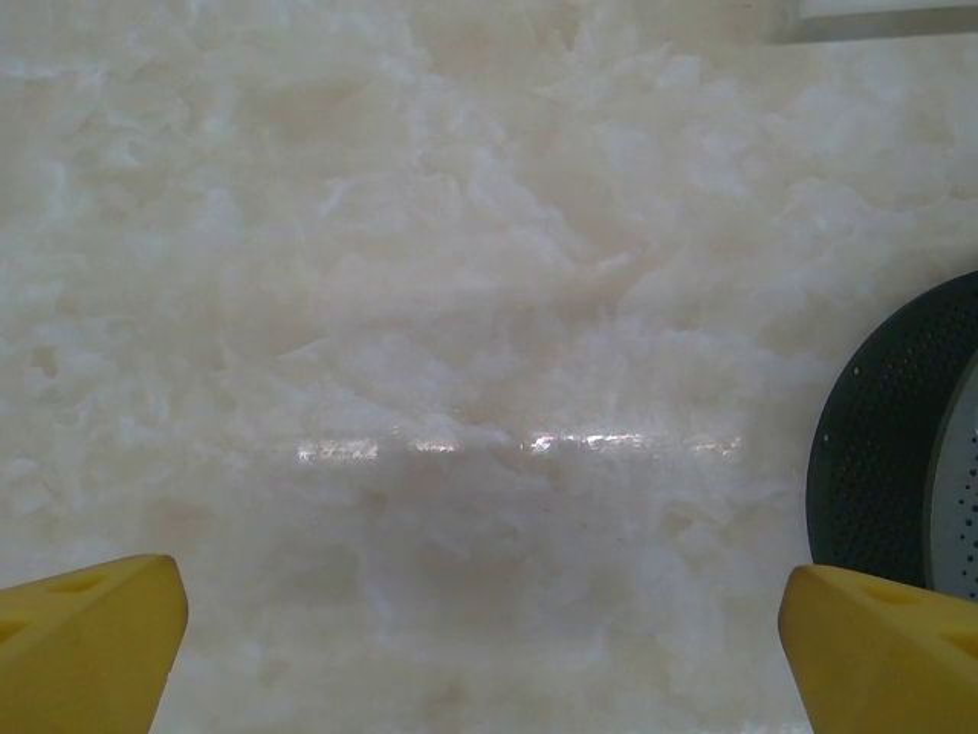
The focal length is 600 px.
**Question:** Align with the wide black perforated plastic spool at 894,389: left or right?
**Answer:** Right.

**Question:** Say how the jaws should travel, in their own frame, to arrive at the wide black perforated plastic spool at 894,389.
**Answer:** 16.2 cm to the right, then 3.7 cm down, then 13.9 cm forward.

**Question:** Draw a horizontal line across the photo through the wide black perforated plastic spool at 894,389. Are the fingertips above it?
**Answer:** No.

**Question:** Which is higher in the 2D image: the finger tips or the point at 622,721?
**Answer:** The finger tips.

